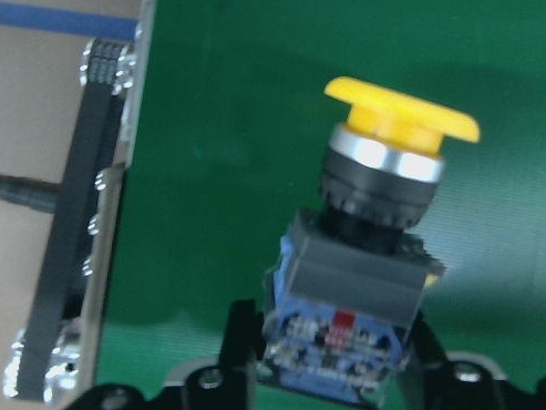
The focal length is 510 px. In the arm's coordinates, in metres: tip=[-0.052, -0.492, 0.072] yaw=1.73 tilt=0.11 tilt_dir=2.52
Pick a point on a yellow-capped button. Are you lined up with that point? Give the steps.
Yellow-capped button: pixel (408, 122)
Spot straight below the gripper: (322, 330)
Error right in the picture ≈ 0.015 m
Error up in the picture ≈ 0.064 m
Picture right, in the arm's axes = (cos(yaw), sin(yaw)) = (cos(1.73), sin(1.73)) = (-0.159, 0.987)
Picture up, in the arm's axes = (-sin(yaw), cos(yaw)) = (-0.987, -0.159)
Move = error right · picture right + error up · picture up = 0.015 · (-0.159, 0.987) + 0.064 · (-0.987, -0.159) = (-0.066, 0.005) m
New position = tip + move = (-0.052, -0.492) + (-0.066, 0.005) = (-0.118, -0.487) m
Length of the move = √((-0.066)² + 0.005²) = 0.066 m
Lined up (within 0.02 m)? 0.066 ≥ 0.02, so no
